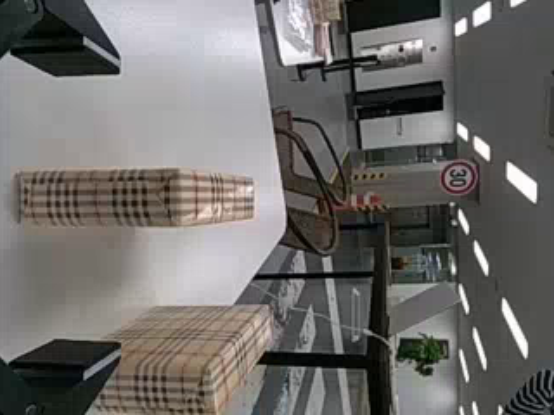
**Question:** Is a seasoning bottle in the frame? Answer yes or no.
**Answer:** no

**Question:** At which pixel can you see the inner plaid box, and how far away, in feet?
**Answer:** (135, 199), 0.7 feet

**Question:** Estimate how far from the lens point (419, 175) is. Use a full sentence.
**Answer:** In this image, the depth of point (419, 175) is roughly 25.5 feet.

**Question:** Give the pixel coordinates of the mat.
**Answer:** I can't spot any mat.

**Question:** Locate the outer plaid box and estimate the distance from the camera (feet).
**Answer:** (194, 355), 0.7 feet

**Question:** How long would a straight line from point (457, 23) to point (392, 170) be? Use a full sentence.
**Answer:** The segment joining point (457, 23) and point (392, 170) has a length of 12.9 feet.

